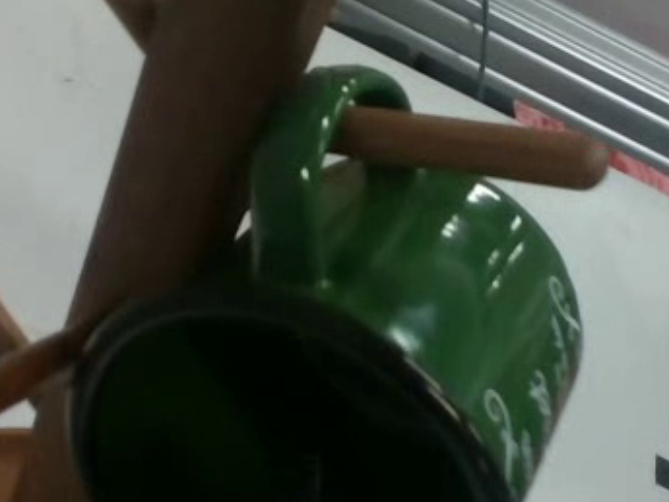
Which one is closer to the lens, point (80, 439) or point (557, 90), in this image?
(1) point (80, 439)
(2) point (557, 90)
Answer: (1) point (80, 439)
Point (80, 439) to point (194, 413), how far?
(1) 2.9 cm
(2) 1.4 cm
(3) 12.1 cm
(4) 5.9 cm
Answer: (1) 2.9 cm
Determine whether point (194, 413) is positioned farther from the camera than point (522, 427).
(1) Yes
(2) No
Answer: (1) Yes
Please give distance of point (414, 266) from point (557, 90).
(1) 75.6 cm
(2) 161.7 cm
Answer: (1) 75.6 cm
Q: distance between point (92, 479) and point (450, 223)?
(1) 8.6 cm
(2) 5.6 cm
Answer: (1) 8.6 cm
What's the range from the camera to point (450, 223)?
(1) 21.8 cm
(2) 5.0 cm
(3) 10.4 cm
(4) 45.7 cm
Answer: (1) 21.8 cm
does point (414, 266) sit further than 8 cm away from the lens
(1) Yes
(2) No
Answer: (1) Yes
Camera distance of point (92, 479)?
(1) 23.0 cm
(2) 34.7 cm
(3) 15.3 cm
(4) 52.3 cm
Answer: (1) 23.0 cm
